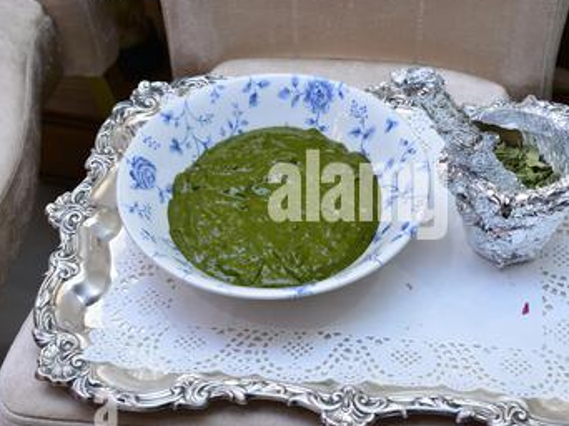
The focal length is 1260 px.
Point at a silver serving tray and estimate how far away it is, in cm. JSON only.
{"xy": [363, 406], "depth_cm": 81.7}
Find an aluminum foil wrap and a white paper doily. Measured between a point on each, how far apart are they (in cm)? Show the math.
Aluminum foil wrap: pixel (486, 177), depth ≈ 85.0 cm
White paper doily: pixel (390, 320), depth ≈ 86.2 cm
Offset in the image plane ≈ 11.7 cm
Depth offset = 86.2 - 85.0 = 1.2 cm
Straight-line distance = sqrt(offset in the image plane^2 + depth offset^2) = sqrt(11.7^2 + 1.2^2) = 11.8 cm
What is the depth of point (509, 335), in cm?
85.6
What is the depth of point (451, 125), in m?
0.867
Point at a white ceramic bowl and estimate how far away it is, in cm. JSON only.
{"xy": [270, 110], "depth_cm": 94.6}
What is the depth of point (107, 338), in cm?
85.0
